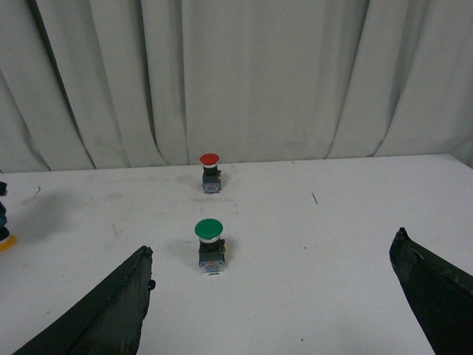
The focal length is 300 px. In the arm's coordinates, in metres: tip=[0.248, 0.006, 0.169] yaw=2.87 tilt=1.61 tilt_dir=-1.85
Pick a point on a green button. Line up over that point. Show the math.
Green button: at (209, 228)
Spot straight below the gripper: below the picture
Gap right in the picture: about -0.049 m
Gap up in the picture: about 0.239 m
Picture right, in the arm's axes = (cos(yaw), sin(yaw)) = (cos(2.87), sin(2.87)) = (-0.963, 0.268)
Picture up, in the arm's axes = (-sin(yaw), cos(yaw)) = (-0.268, -0.963)
Move = gap right * picture right + gap up * picture up = -0.049 * (-0.963, 0.268) + 0.239 * (-0.268, -0.963) = (-0.017, -0.243) m
Target = tip + move = (0.248, 0.006) + (-0.017, -0.243) = (0.231, -0.237) m
Length of the move = sqrt((-0.017)^2 + (-0.243)^2) = 0.244 m
Lined up before moving (within 0.02 m)? 0.244 >= 0.02, so no
